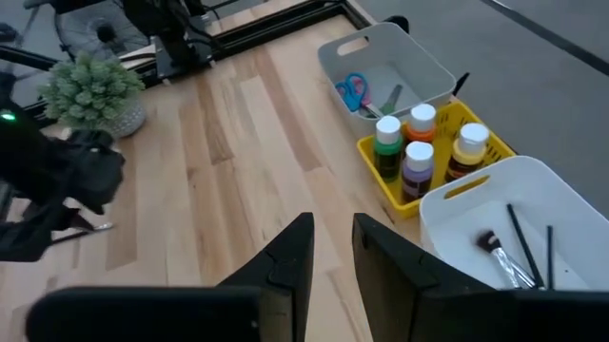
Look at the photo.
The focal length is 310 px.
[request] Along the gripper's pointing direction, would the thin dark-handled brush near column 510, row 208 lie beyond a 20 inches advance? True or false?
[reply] false
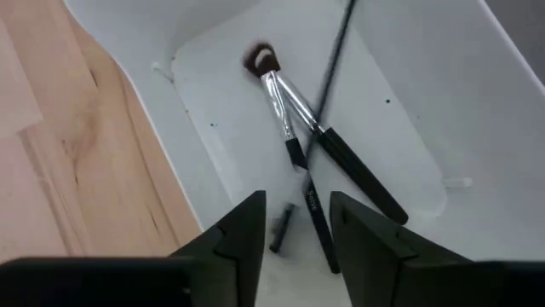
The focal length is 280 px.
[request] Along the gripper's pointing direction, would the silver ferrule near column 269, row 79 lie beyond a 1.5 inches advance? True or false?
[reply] true
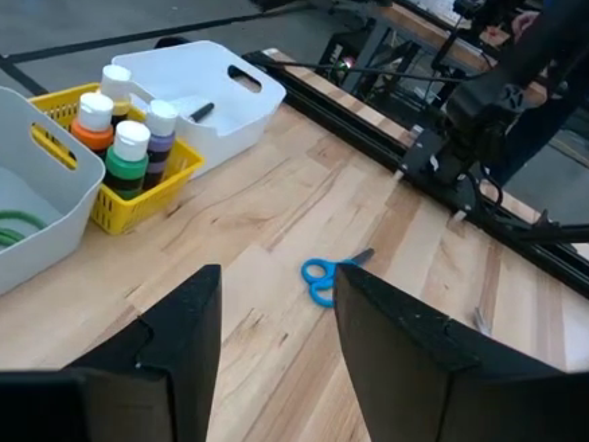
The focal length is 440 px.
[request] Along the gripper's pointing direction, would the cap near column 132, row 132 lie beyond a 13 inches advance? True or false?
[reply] false
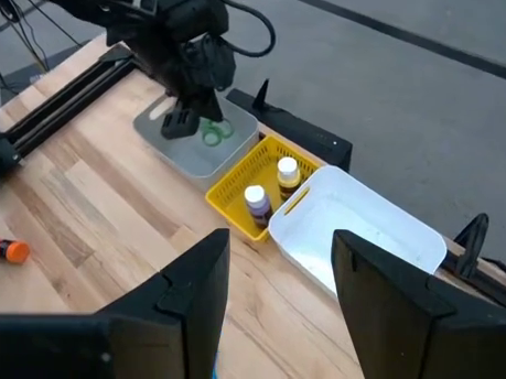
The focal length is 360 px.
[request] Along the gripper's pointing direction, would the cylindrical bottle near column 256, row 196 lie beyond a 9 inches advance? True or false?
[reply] true
